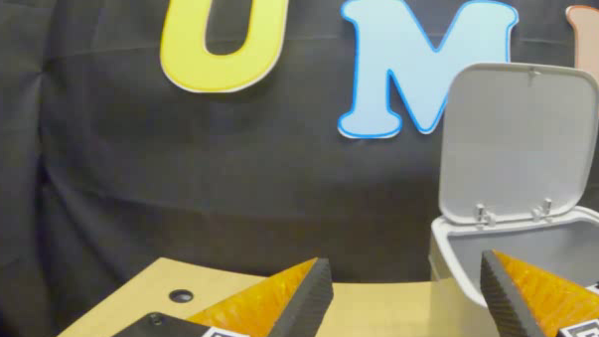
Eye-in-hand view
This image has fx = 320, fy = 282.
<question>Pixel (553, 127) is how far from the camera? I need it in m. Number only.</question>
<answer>0.303</answer>
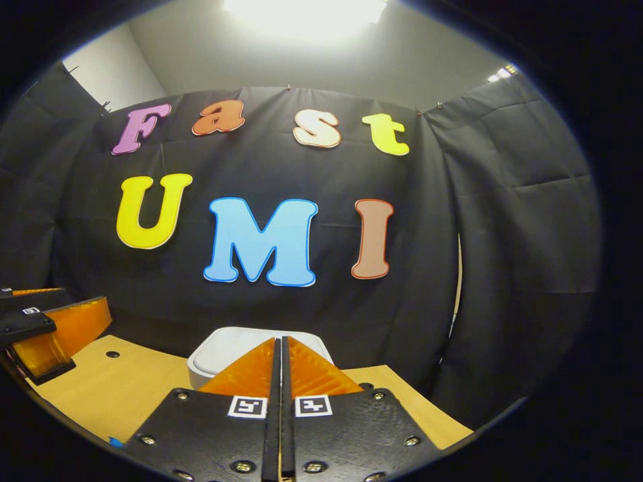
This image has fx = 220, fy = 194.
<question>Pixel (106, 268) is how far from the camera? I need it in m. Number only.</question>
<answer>0.478</answer>
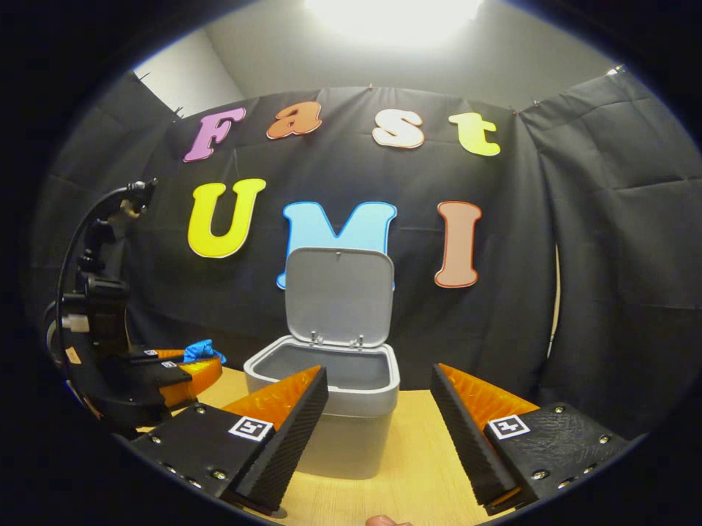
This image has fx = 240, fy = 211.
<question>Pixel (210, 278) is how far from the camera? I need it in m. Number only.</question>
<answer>0.691</answer>
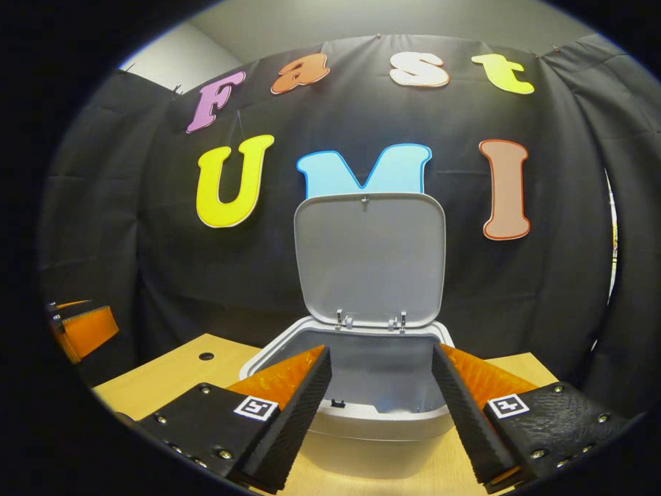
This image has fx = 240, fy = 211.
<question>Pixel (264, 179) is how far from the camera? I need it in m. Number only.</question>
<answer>0.613</answer>
